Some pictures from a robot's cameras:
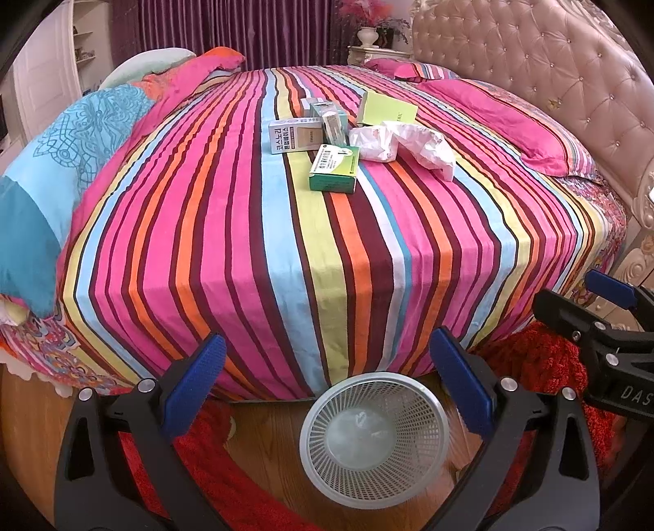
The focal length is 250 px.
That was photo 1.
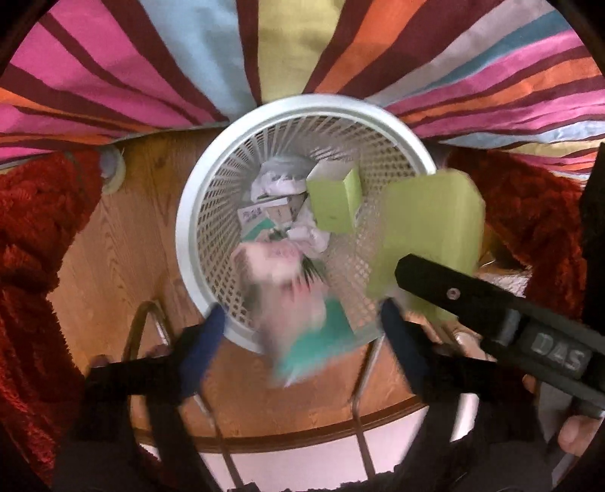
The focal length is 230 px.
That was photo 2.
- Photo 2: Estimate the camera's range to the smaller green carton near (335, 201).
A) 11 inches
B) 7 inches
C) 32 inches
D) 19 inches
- A
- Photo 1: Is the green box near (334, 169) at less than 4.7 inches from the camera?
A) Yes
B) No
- B
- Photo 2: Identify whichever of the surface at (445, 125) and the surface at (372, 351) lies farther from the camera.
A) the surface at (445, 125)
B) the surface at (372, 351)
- B
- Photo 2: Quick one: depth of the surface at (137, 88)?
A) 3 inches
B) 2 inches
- A
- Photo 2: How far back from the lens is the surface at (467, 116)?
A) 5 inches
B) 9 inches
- A
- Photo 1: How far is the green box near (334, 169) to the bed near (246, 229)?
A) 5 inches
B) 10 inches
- A
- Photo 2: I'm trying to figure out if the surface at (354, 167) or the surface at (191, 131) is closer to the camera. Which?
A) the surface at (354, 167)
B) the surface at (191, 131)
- A
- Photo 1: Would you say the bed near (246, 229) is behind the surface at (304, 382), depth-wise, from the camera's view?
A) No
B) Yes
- A
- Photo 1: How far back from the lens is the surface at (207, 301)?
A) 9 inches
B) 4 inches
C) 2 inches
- A
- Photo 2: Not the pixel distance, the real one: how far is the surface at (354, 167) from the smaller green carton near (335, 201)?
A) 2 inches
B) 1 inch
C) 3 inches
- A
